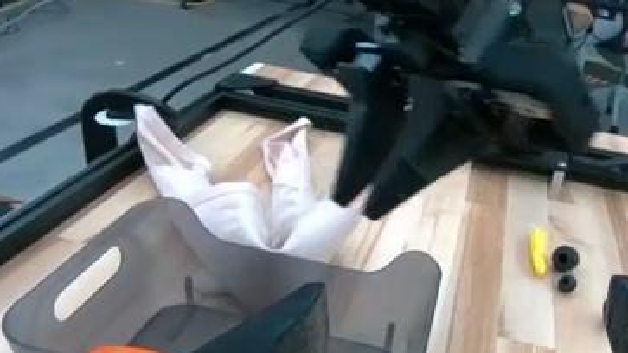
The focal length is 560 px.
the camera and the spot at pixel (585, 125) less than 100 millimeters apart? no
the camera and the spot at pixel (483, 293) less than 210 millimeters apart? no
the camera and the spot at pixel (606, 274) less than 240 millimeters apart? no
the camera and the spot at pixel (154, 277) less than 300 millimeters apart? no
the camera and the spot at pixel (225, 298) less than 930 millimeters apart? yes
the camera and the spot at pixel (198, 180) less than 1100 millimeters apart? yes
